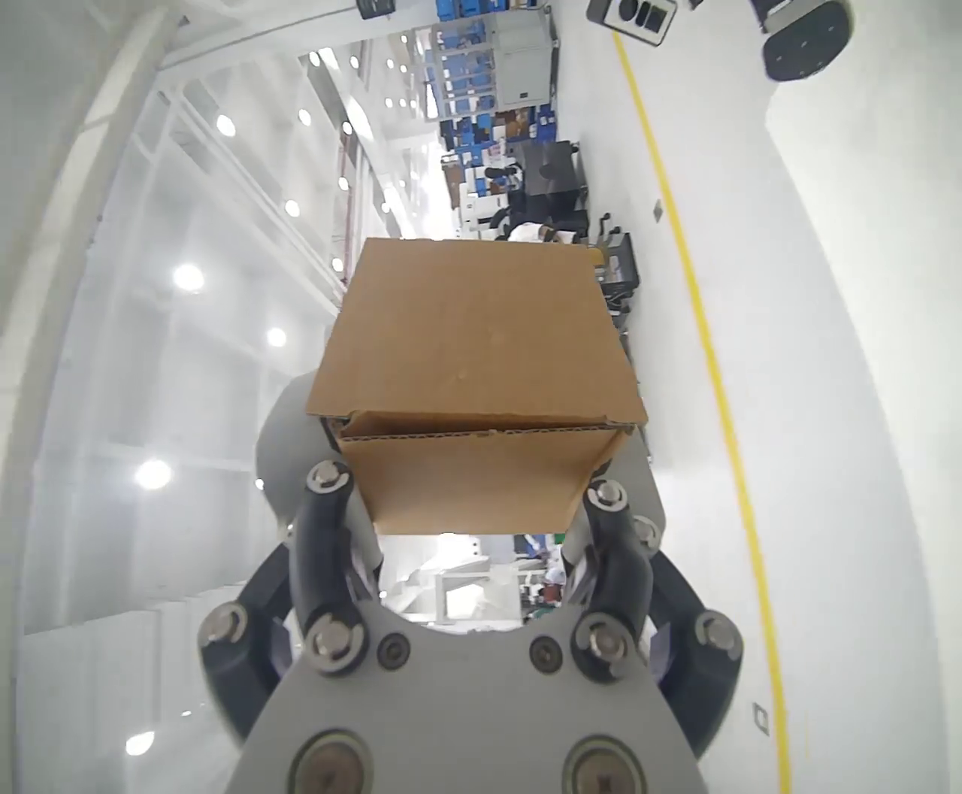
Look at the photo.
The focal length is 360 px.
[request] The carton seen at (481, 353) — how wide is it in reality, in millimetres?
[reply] It's about 83mm across.
